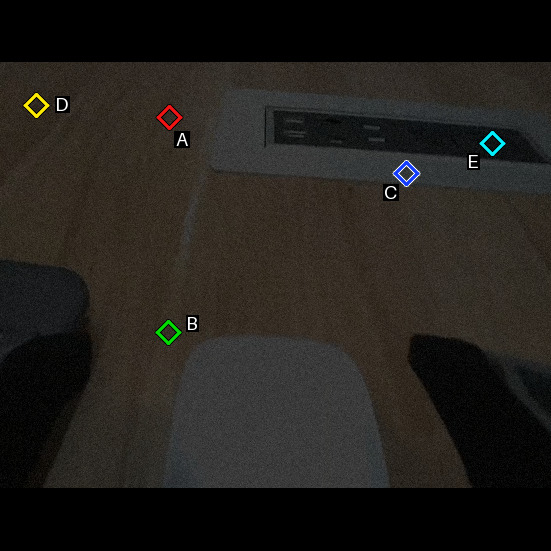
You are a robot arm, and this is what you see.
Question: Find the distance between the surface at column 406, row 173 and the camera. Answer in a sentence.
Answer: From where the picture was taken, the surface at column 406, row 173 is about 28.7 centimeters away.

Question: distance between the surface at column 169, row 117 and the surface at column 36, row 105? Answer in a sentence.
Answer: The distance from the surface at column 169, row 117 to the surface at column 36, row 105 is 9.4 centimeters.

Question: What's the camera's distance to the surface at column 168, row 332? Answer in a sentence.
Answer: The range from the camera to the surface at column 168, row 332 is 18.7 centimeters.

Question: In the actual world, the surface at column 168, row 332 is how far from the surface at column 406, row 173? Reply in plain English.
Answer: Straight-line distance, the surface at column 168, row 332 to the surface at column 406, row 173: 17.2 centimeters.

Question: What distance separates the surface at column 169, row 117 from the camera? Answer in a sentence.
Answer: The estimated depth of the surface at column 169, row 117 from the camera is 32.2 centimeters.

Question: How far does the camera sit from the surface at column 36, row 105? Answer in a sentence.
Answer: From the look of it, the surface at column 36, row 105 is 32.0 centimeters from the camera.

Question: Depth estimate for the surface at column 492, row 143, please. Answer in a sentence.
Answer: From the look of it, the surface at column 492, row 143 is 33.0 centimeters from the camera.

